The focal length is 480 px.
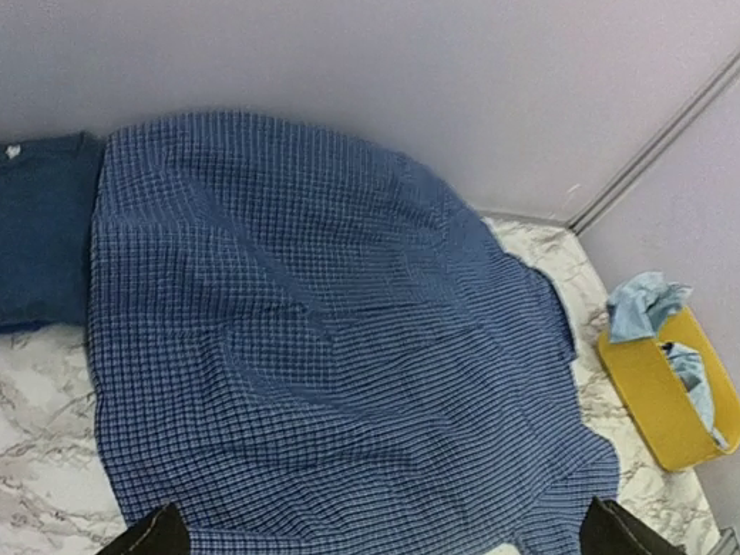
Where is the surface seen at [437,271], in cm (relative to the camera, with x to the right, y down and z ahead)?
(9.4, -0.9, 66.2)

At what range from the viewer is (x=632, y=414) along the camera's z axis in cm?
68.1

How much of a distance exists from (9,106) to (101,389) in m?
0.34

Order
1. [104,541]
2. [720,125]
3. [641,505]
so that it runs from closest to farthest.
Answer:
[104,541] → [641,505] → [720,125]

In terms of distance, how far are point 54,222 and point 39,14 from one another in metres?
0.21

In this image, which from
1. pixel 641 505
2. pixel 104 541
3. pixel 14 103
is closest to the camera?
pixel 104 541

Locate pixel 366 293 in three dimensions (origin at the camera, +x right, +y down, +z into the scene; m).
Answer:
(-0.004, 0.020, 0.586)

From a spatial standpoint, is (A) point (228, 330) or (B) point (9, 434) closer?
(B) point (9, 434)

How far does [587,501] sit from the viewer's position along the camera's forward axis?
538 mm

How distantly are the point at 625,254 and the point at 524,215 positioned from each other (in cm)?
24.3

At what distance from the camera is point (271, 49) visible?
0.48 meters

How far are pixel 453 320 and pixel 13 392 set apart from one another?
51.9 cm

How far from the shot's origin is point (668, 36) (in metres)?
0.59

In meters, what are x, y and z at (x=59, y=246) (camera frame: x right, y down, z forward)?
(-0.290, -0.030, 0.383)

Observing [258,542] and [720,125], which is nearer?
[258,542]

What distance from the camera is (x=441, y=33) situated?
0.52 metres

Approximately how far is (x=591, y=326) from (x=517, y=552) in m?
0.45

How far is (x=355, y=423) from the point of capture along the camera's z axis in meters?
0.46

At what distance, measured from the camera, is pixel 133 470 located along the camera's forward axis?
1.136 ft

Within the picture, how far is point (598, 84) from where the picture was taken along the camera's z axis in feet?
2.16

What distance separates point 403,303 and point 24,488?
470 millimetres

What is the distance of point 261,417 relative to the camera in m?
0.42

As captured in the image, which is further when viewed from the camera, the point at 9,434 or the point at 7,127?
the point at 7,127
